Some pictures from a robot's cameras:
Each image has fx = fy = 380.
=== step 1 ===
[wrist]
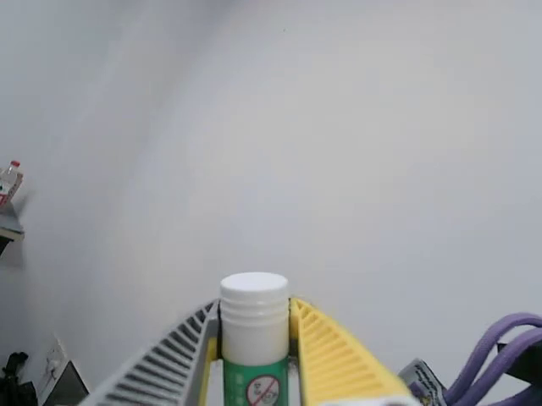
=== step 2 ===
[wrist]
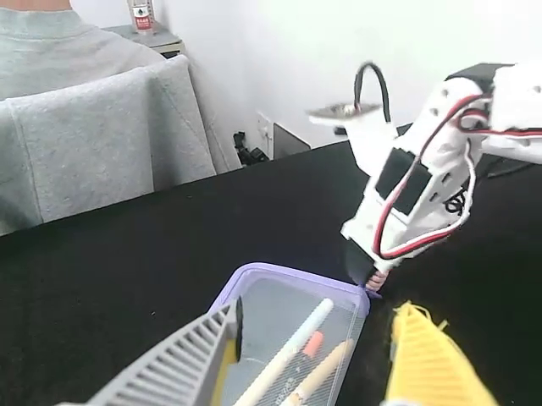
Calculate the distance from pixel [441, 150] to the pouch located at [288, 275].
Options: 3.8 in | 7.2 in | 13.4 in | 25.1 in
7.2 in
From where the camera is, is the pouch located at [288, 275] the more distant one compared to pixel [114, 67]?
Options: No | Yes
No
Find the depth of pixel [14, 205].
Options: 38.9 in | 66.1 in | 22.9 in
22.9 in
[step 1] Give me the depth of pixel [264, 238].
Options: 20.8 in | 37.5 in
37.5 in
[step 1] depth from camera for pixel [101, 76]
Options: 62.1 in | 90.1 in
62.1 in
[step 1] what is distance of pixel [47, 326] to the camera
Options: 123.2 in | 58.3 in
58.3 in
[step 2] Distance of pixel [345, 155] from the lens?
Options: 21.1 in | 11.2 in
21.1 in
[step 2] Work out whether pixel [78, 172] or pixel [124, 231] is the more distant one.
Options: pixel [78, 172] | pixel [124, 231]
pixel [78, 172]
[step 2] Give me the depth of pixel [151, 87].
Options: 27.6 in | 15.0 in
27.6 in
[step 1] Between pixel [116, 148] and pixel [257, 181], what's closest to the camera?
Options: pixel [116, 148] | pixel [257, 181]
pixel [257, 181]
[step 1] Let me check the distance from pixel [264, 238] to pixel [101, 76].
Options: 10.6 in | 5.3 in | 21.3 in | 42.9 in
42.9 in
